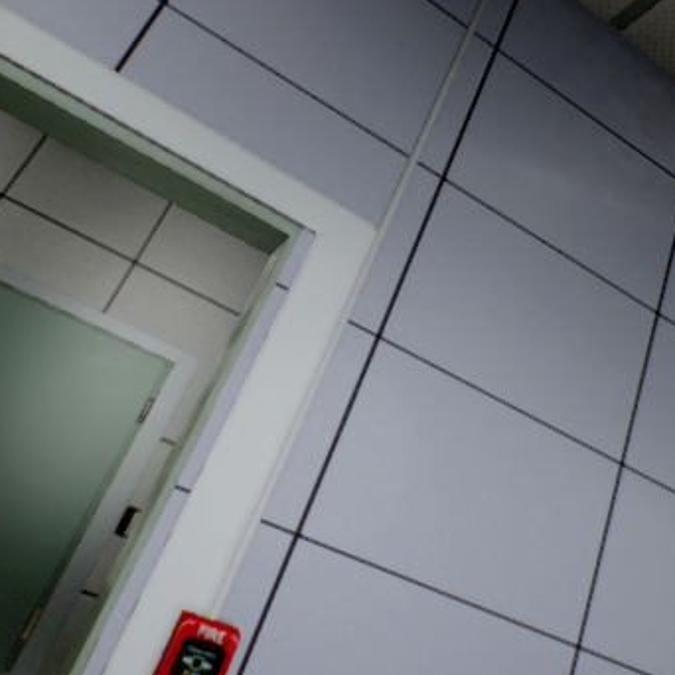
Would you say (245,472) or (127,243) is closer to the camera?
(245,472)

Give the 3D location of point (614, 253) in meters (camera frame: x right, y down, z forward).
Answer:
(0.85, -0.26, 1.86)

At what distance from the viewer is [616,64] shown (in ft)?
6.49

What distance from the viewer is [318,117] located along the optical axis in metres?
1.58

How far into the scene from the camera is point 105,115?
141 centimetres

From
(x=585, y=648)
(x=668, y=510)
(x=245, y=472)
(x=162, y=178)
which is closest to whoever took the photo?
(x=245, y=472)

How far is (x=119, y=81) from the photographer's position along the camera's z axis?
4.64 feet

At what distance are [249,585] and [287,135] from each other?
1.03 metres

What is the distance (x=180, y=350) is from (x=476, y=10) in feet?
10.8

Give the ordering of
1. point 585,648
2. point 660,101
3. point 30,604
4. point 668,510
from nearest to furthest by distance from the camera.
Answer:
point 585,648
point 668,510
point 660,101
point 30,604

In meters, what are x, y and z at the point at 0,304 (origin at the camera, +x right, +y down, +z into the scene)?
(-2.13, -0.23, 4.21)

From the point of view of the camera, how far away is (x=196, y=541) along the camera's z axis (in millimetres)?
1349

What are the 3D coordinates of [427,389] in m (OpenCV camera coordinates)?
(0.23, 0.13, 1.58)

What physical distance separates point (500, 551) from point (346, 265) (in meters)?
0.81

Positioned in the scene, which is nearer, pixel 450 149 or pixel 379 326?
pixel 379 326

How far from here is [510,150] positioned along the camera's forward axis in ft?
5.83

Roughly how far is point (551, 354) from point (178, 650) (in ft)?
3.75

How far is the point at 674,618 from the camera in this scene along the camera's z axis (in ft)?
5.73

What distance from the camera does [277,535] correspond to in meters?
1.42

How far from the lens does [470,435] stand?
5.28ft

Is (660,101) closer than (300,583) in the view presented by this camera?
No

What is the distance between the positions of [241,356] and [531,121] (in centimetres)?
112

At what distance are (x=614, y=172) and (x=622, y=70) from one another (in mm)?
386
